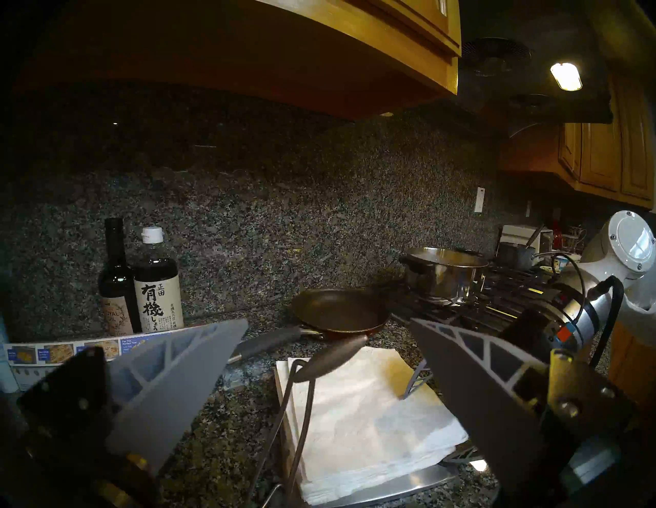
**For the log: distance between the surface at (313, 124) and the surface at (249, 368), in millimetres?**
It comes to 517 millimetres.

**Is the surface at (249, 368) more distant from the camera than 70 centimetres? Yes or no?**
no

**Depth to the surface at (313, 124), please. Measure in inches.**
21.8 inches, roughly.

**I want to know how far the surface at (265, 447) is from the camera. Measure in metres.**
0.248 metres or so.

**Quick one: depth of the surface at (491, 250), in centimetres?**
Approximately 127.4 centimetres.

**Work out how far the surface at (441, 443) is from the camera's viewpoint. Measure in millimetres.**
It's 207 millimetres away.

